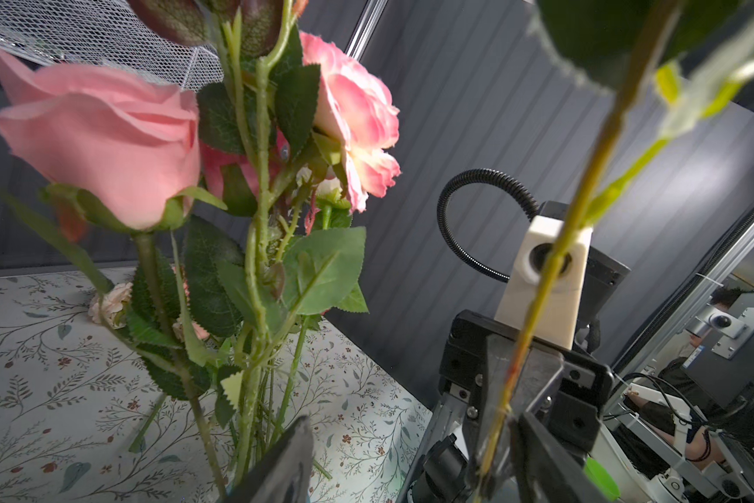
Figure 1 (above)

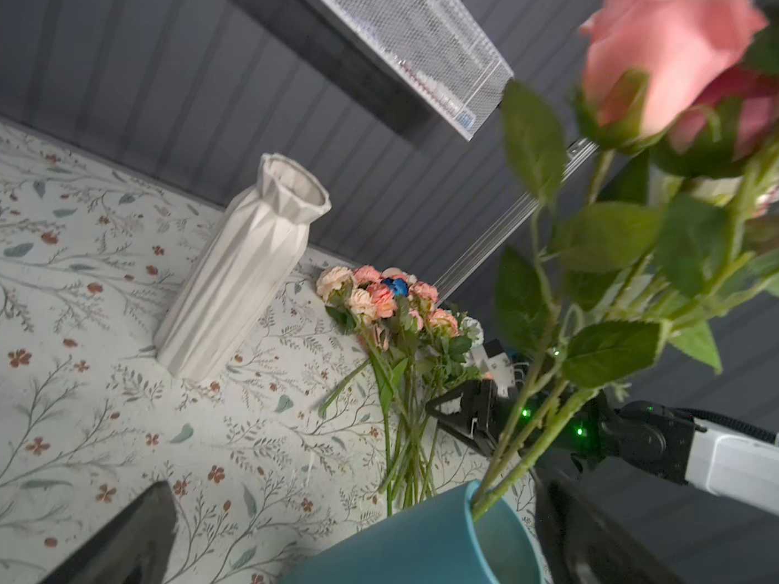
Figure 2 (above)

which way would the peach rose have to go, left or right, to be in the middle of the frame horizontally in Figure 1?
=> right
